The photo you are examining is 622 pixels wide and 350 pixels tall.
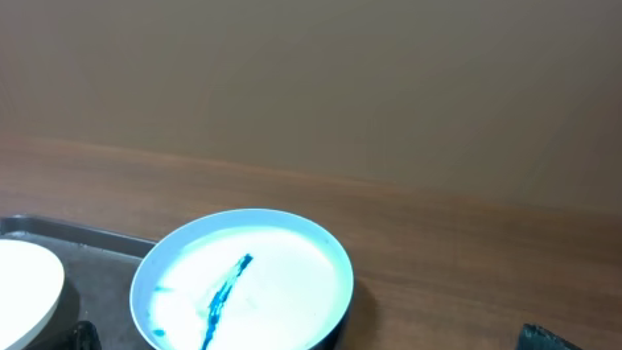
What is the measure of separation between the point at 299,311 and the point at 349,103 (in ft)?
1.057

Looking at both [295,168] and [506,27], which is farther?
[295,168]

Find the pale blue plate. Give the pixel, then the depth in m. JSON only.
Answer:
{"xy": [242, 289], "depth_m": 0.366}

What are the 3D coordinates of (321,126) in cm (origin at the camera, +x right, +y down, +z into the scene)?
(1.5, -6.9, 60.9)

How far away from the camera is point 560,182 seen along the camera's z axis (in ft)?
1.837

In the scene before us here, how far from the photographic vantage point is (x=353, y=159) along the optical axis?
61.6cm

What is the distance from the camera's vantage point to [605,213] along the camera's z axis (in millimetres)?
560

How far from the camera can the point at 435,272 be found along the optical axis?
42.8cm

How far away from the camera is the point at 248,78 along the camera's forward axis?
0.606 meters

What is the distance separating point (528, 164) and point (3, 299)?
1.951 ft

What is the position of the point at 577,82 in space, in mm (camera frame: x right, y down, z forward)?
(316, -110, 509)

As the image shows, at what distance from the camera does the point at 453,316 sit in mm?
369

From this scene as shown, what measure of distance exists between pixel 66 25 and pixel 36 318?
0.490 meters

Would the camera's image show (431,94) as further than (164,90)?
No

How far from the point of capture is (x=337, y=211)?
21.13 inches

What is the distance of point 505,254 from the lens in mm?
464

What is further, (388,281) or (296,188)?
(296,188)

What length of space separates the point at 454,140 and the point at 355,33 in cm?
19.1
